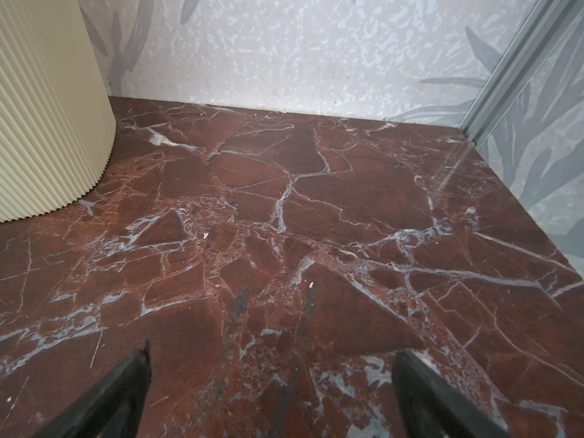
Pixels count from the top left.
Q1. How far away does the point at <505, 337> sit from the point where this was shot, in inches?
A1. Maybe 7.9 inches.

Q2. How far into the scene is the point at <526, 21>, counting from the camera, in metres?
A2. Maybe 0.360 metres.

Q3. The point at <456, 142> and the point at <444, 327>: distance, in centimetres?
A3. Close to 28.6 centimetres.

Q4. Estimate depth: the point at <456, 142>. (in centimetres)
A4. About 38.4 centimetres from the camera.

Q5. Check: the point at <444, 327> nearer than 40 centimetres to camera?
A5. yep

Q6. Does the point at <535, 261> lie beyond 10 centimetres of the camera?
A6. yep

